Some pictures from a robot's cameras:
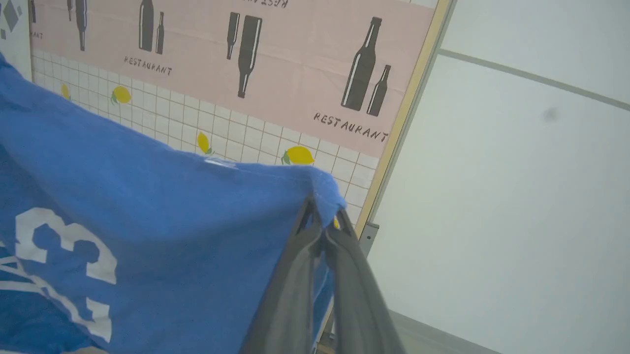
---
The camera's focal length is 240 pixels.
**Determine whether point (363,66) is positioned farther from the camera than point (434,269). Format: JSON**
{"answer": false}

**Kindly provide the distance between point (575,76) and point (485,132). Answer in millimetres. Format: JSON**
{"answer_mm": 227}

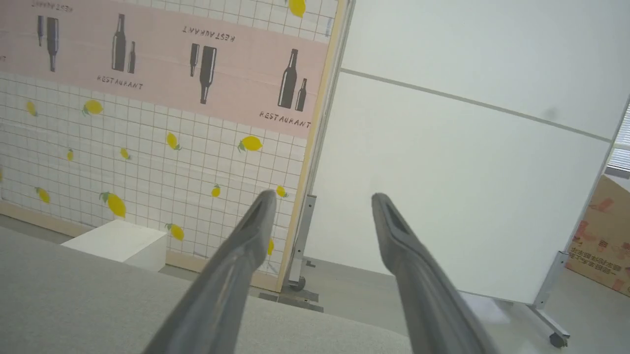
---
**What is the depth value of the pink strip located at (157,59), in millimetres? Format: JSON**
{"answer_mm": 812}

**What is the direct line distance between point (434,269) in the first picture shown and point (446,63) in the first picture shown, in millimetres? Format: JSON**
{"answer_mm": 609}

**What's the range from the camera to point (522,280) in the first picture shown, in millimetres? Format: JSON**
{"answer_mm": 698}

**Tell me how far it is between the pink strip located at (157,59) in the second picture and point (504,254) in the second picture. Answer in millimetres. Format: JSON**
{"answer_mm": 1569}

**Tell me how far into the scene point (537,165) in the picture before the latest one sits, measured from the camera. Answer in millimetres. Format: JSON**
{"answer_mm": 621}

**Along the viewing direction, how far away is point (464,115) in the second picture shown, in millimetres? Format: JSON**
{"answer_mm": 950}

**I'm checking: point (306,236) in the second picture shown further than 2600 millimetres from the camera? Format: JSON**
{"answer": false}

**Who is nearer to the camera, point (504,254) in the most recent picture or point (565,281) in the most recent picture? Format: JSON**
{"answer": "point (504,254) in the most recent picture"}

